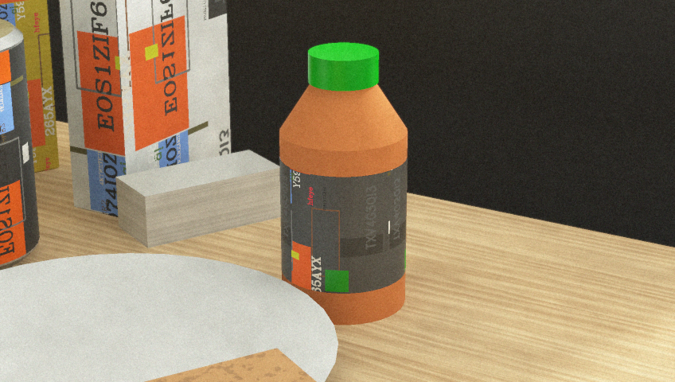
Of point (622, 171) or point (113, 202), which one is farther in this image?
point (622, 171)

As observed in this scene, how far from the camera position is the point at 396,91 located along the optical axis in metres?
1.009

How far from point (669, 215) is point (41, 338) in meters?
0.472

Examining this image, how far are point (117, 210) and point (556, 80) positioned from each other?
1.104ft

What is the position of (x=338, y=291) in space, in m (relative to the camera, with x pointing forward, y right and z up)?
(0.617, 0.001, -0.043)

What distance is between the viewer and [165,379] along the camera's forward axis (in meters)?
0.470

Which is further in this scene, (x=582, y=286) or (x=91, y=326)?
(x=582, y=286)

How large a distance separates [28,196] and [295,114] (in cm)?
15.1

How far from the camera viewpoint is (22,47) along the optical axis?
0.666m

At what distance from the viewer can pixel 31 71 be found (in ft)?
2.583

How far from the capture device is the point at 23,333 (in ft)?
1.992

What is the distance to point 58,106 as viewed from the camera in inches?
46.65

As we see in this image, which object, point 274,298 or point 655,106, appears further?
point 655,106

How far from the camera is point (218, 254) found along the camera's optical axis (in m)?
0.697

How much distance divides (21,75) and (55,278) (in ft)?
0.319

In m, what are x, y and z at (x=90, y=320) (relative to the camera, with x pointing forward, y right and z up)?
(0.619, -0.106, -0.056)

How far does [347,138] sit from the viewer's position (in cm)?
59.6
